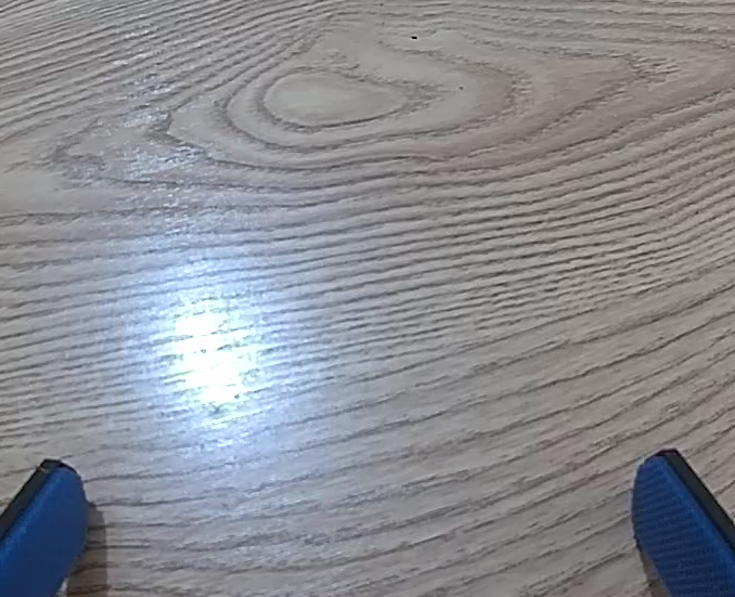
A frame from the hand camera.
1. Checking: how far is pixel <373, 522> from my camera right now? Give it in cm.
11.5 cm
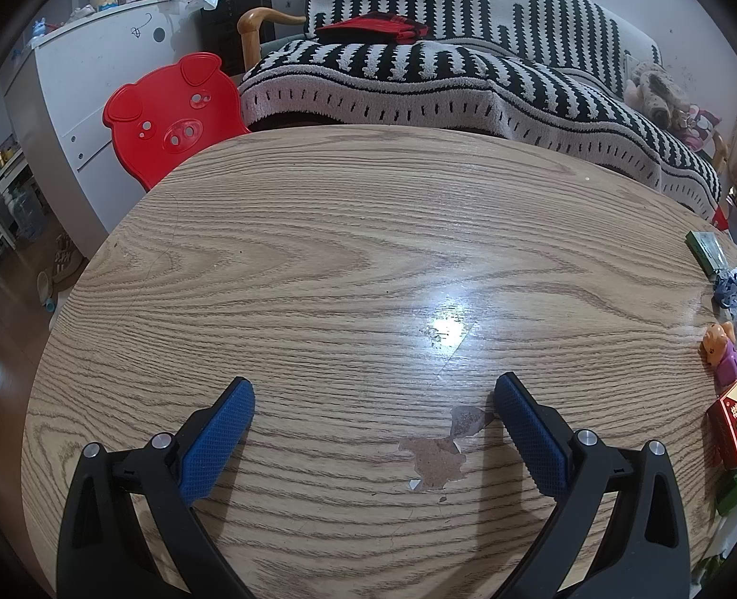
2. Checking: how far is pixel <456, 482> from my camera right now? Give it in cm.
9.3 cm
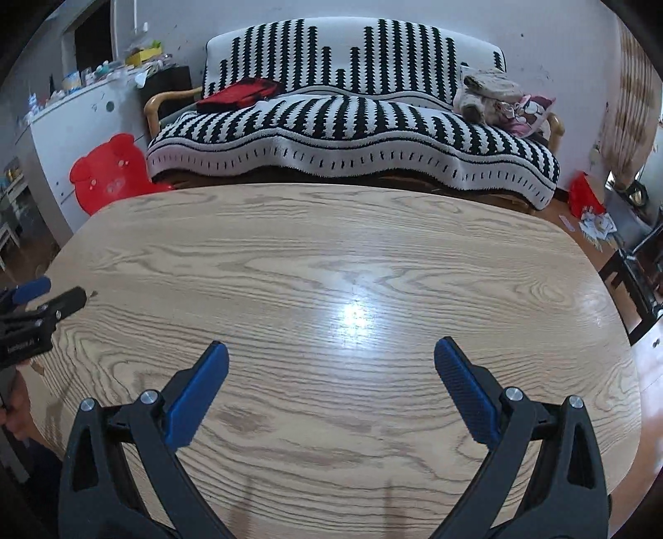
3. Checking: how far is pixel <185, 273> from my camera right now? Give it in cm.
29.2 cm
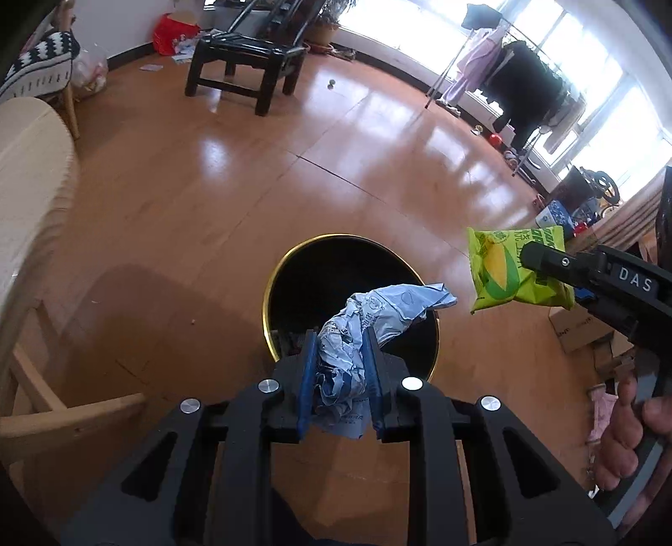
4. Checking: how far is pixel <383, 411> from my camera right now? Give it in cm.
6.8 cm
